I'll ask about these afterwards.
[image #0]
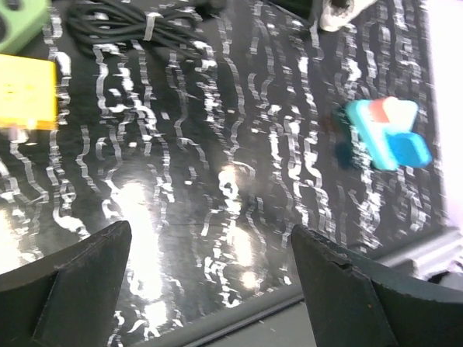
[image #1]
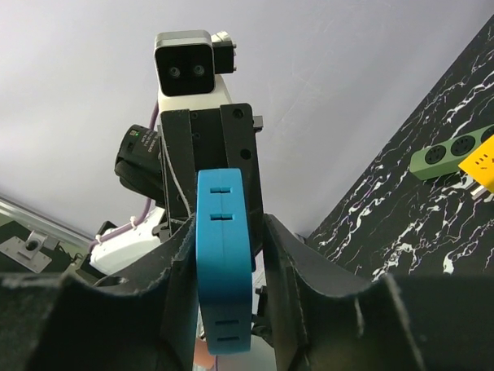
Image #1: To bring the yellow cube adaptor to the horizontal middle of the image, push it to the left.
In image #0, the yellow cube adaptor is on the left.
